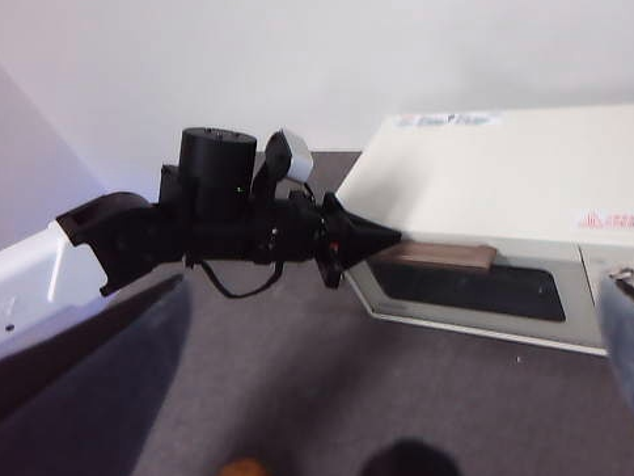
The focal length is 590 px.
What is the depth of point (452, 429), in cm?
64.1
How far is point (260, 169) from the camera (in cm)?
54.8
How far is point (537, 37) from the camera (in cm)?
83.1
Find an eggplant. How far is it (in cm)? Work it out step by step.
Position in the image: (411, 470)
Edge pixels: (363, 464), (456, 464)
Size in pixels = 456 − 363 = 93 px
Real size ≈ 10.3 cm
Depth = focal length × real size ÷ size in pixels = 590 × 10.3 ÷ 93 = 65.3 cm
